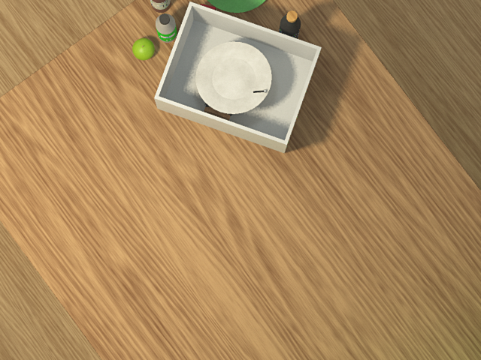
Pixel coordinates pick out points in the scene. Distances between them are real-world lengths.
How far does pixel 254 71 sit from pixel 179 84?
0.240 metres

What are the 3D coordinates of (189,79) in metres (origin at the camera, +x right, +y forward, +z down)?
(-0.151, 3.878, -0.301)

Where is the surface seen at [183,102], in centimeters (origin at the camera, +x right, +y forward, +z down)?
(-17.1, 387.0, -23.1)

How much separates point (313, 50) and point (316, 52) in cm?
1.1

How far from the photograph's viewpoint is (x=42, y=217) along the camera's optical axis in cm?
382.8

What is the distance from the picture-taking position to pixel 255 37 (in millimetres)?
3850

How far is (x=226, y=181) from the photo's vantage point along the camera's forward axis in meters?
3.845

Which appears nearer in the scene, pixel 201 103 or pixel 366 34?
pixel 201 103

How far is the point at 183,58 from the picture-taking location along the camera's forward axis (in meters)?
3.886

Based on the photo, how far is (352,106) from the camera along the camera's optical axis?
12.713 feet

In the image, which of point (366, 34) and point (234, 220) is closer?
point (234, 220)

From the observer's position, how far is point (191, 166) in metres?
3.850

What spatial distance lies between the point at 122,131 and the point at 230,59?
1.274 feet

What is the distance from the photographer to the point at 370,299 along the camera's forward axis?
3806 mm

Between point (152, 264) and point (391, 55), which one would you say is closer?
point (152, 264)

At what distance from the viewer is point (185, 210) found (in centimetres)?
383.3

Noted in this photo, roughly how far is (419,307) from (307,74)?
0.767m
